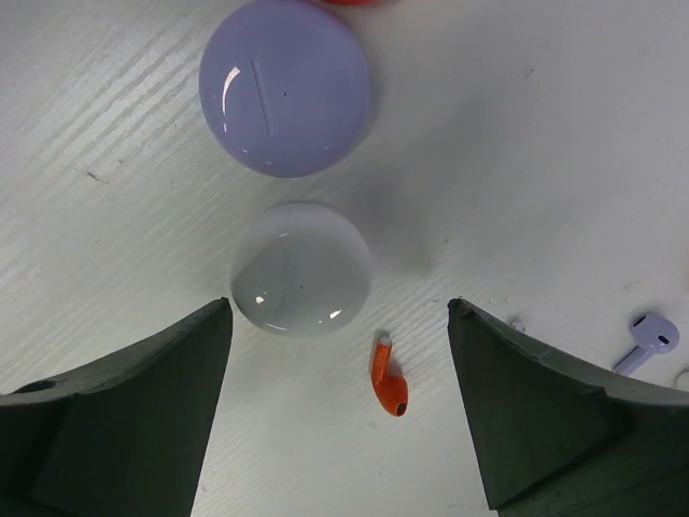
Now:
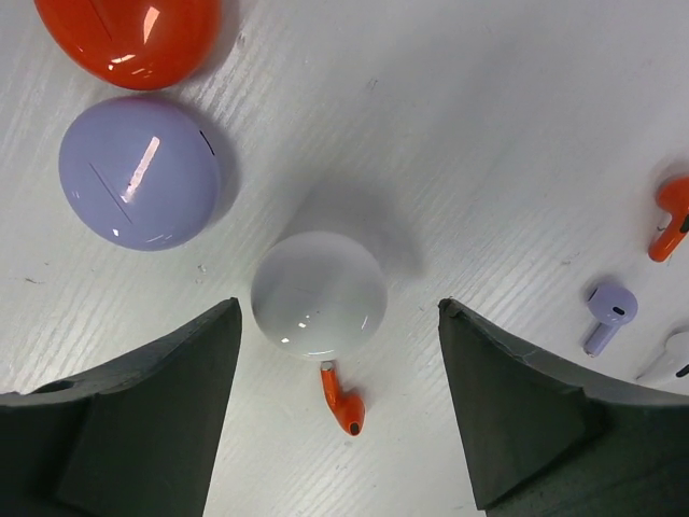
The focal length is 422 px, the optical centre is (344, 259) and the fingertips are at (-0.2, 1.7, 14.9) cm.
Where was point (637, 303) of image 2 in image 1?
[679, 335]
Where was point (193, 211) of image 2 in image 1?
[333, 139]
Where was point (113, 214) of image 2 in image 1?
[252, 122]
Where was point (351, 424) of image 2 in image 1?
[400, 404]
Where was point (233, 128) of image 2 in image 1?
[390, 78]
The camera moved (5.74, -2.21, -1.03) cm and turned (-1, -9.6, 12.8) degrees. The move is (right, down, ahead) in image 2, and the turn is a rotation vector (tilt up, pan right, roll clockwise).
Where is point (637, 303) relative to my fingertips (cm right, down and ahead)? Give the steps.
Same point in image 1: (679, 335)
Lens distortion: small
With the camera's turn undone = (679, 335) rotated by (1, 9.6, -12.8) degrees = (822, 242)
Parallax in x = 822 - 637 = 185 px
Pixels from centre = 822 - 344 = 478 px
Depth = (focal length · move right - pixels from centre · move ahead) / parallax = (422 · 5.74 - 478 · (-1.03)) / 185 = (2422.28 - (-492.34)) / 185 = 2914.62 / 185 = 15.8 cm
Right of the camera ≈ 11.2 cm
Down from the camera ≈ 1.6 cm
From the fingertips = (right, down, depth) - fingertips = (11.2, 1.6, 15.8) - (-0.2, 1.7, 14.9) = (11.4, -0.1, 0.9) cm
Between the fingers? no
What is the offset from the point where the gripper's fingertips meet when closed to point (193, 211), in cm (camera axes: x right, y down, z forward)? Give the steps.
Same point in image 1: (333, 139)
Lens distortion: small
With the camera's turn undone = (333, 139) rotated by (1, 9.6, -12.8) degrees = (376, 128)
Parallax in x = 376 - 193 = 183 px
Pixels from centre = 376 - 344 = 32 px
Depth = (focal length · move right - pixels from centre · move ahead) / parallax = (422 · 5.74 - 32 · (-1.03)) / 183 = (2422.28 - (-32.96)) / 183 = 2455.24 / 183 = 13.4 cm
Right of the camera = (x - centre x) · depth / focal length = (193 - 344) · 13.4 / 422 = -4.8 cm
Down from the camera = (y - centre y) · depth / focal length = (211 - 259) · 13.4 / 422 = -1.5 cm
From the fingertips = (right, down, depth) - fingertips = (-4.8, -1.5, 13.4) - (-0.2, 1.7, 14.9) = (-4.6, -3.2, -1.5) cm
Between the fingers? no
